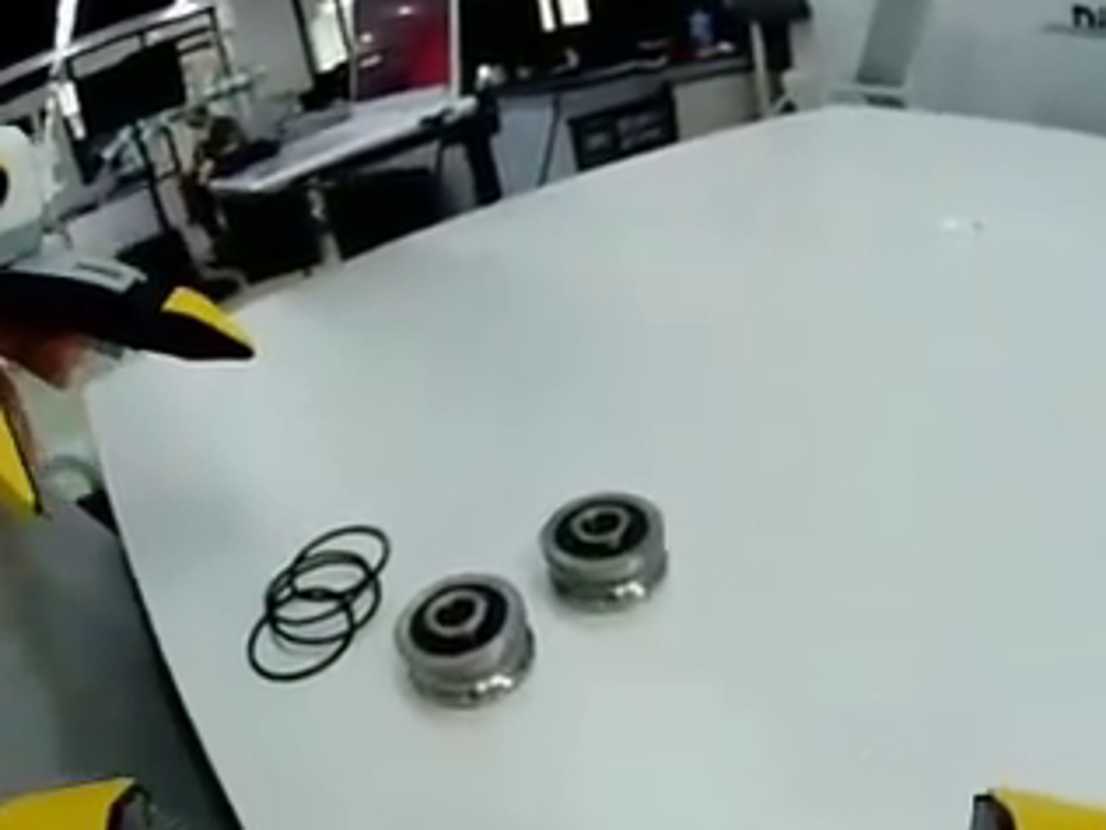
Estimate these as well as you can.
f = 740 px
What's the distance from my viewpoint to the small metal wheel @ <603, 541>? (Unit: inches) around 9.3 inches
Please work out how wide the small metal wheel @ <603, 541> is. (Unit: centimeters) around 4.0 centimeters
